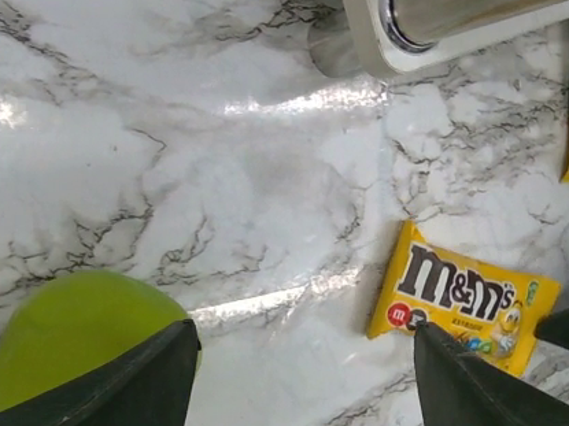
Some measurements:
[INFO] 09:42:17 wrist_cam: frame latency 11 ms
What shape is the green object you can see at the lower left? The part of it I can see is rounded, with a smooth, curved outline.
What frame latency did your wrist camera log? The logged frame latency was 11 ms.
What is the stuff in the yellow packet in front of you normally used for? Eating as a sweet snack.
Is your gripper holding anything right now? No, there's nothing held between my gripper's fingers.
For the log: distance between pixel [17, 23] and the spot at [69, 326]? 11.4 cm.
